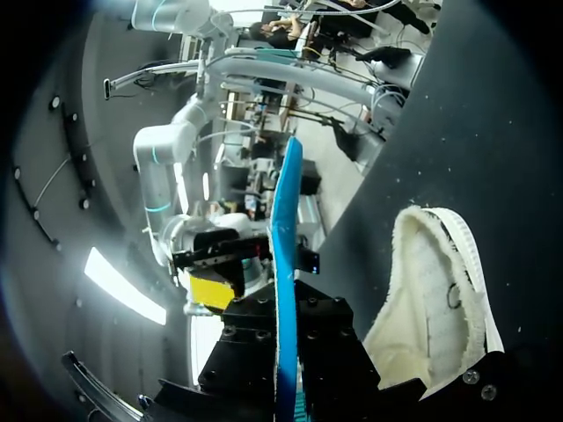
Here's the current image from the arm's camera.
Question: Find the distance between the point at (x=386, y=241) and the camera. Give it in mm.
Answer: I'd estimate 234 mm.

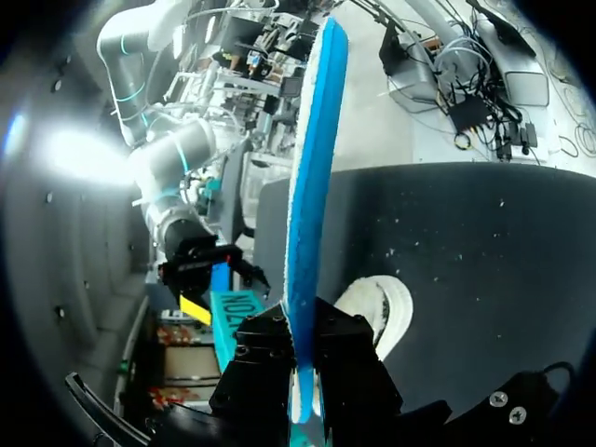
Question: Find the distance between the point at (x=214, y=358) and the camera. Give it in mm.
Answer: I'd estimate 3050 mm.

